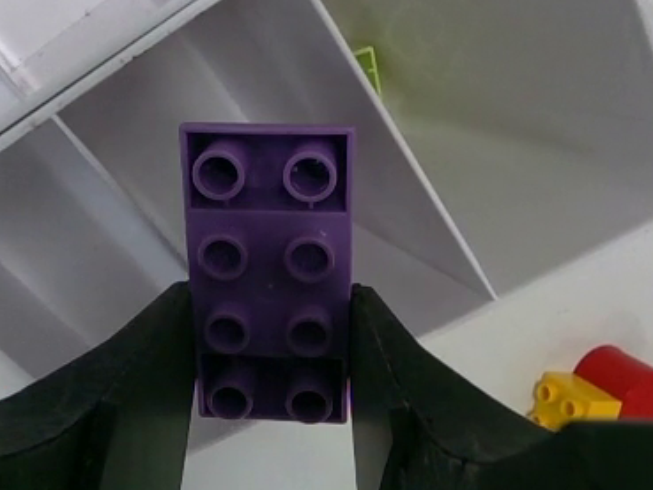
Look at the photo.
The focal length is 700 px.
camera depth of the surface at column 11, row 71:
20 centimeters
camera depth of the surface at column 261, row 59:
18 centimeters
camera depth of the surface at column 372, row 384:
10 centimeters
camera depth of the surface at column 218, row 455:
28 centimeters
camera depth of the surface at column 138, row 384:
9 centimeters
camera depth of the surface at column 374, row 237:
21 centimeters
